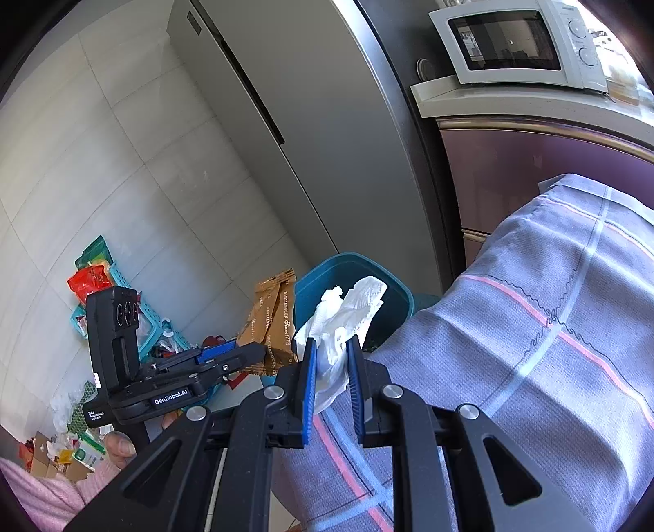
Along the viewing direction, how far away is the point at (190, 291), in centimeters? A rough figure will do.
121 centimeters.
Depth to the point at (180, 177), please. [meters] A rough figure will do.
1.00 meters.
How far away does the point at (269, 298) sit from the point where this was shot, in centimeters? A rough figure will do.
25 centimeters.
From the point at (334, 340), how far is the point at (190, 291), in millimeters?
1322 millimeters.
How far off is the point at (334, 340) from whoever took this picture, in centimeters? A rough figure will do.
12 centimeters.
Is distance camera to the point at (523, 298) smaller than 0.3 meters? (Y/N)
Y.
